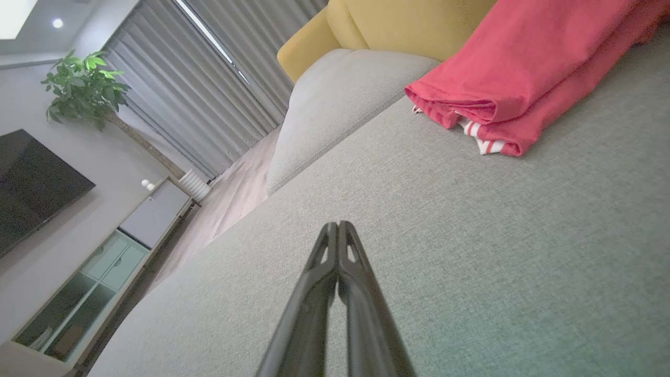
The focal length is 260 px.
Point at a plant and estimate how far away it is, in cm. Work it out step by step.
Pixel: (83, 86)
Edges: (79, 119), (90, 53)
Size in pixels = √((90 - 79)² + (119 - 53)²) = 67 px
Real size ≈ 67.1 cm
Distance from the camera = focal length · real size / size in pixels = 260 · 67.1 / 67 = 260.4 cm
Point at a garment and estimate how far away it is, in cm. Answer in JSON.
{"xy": [518, 74], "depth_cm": 19.9}
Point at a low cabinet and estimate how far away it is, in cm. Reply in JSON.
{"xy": [104, 262], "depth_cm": 182.0}
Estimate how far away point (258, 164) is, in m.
2.644
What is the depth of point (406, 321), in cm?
15.9
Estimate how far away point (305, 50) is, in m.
2.417
